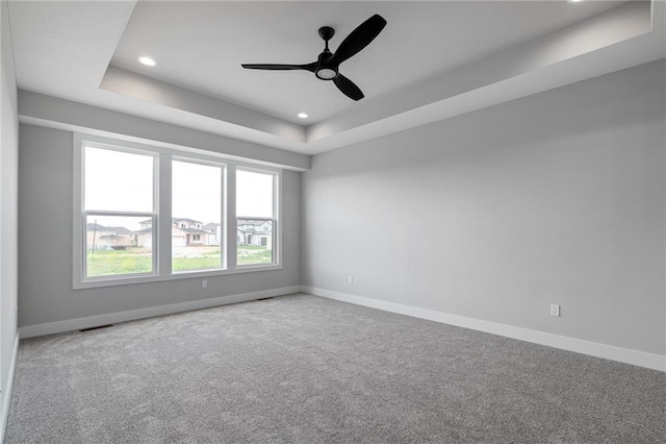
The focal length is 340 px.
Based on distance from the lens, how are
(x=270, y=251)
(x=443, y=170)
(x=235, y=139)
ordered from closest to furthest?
(x=443, y=170) < (x=235, y=139) < (x=270, y=251)

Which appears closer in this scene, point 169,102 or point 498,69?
point 498,69

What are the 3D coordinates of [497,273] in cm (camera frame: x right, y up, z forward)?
(192, -60, 396)

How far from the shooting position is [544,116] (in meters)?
3.61

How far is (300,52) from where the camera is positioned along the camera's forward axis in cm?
333

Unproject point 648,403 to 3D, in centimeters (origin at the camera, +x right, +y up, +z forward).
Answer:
(218, -125, 234)

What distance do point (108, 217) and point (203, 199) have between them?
4.31 ft

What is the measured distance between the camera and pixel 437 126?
4.56m

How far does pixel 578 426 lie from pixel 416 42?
3.18 m

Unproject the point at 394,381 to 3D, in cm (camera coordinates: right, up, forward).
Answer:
(49, -125, 266)

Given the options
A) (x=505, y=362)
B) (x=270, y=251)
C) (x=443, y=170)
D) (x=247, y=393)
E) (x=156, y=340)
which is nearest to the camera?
(x=247, y=393)

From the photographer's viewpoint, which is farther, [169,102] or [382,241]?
[382,241]

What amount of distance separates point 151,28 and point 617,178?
4401mm

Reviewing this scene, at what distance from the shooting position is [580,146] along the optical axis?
3.39 meters

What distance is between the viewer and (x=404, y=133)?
16.3 ft

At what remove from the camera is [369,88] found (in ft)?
13.6

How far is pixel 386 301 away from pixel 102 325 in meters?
3.76

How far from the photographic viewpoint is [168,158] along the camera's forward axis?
192 inches

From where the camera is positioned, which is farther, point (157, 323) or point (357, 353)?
point (157, 323)

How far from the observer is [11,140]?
2816mm

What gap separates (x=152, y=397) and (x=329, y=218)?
410cm

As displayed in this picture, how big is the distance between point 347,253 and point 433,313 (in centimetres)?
179

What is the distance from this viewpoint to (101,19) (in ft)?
7.80
